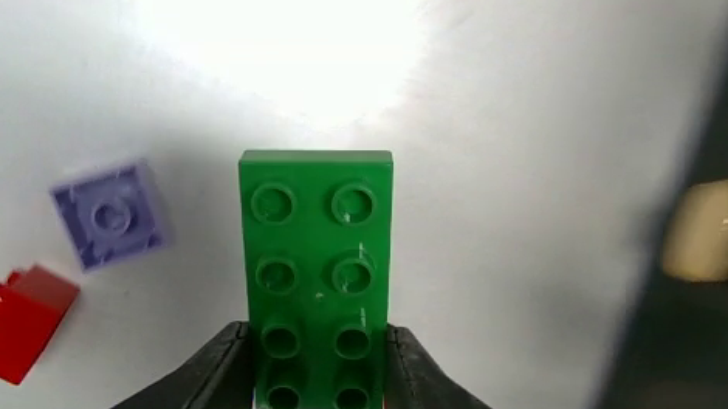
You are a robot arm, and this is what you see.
Input: If the purple lego at (x=109, y=217) and the green two-by-four lego at (x=318, y=257) exchange spots in this image, where does the green two-by-four lego at (x=318, y=257) sit relative to the purple lego at (x=109, y=217), left or right?
Options: right | left
Output: left
Input: If the image is given a quarter turn counterclockwise, would the purple lego at (x=109, y=217) end up below or above the green two-by-four lego at (x=318, y=257)?
Options: below | above
Output: below
